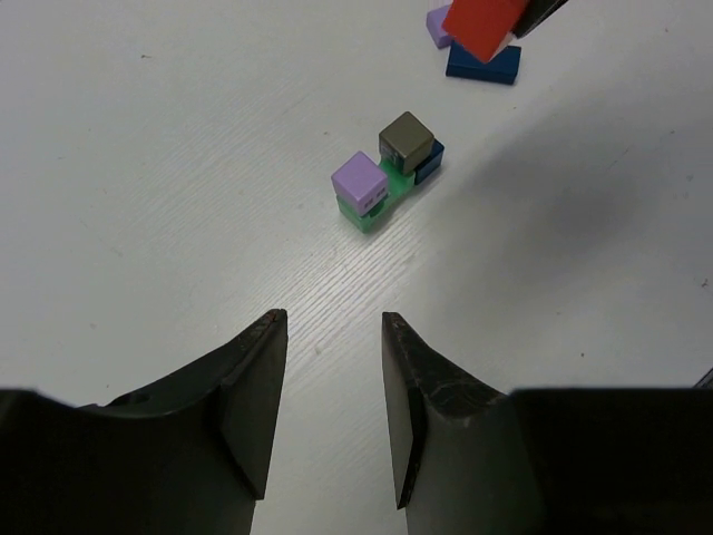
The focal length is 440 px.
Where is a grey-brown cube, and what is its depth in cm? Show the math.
Position in the image: (406, 139)
Endpoints: (388, 160), (424, 124)
Apparent span = √((424 − 388)² + (160 − 124)²) = 51 px
True span ≈ 3.6 cm
Depth = focal length × true span ÷ apparent span = 440 × 3.6 ÷ 51 = 31.1 cm
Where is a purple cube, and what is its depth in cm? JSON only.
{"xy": [359, 178], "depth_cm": 30.8}
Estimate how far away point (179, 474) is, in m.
0.062
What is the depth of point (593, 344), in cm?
32.8
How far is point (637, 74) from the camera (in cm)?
37.3
